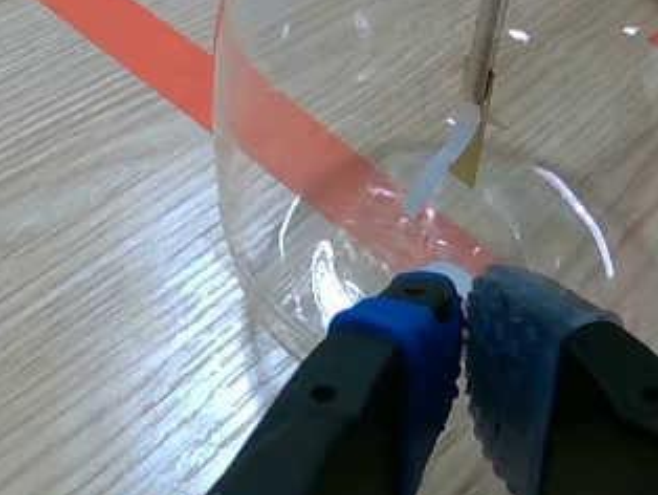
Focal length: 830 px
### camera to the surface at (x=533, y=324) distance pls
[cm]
roughly 10.2 centimeters

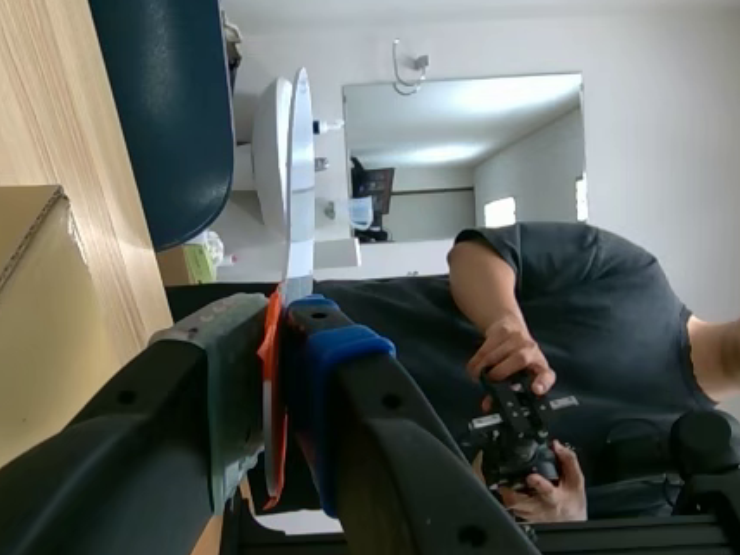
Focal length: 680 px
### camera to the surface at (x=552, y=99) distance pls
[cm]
roughly 294.6 centimeters

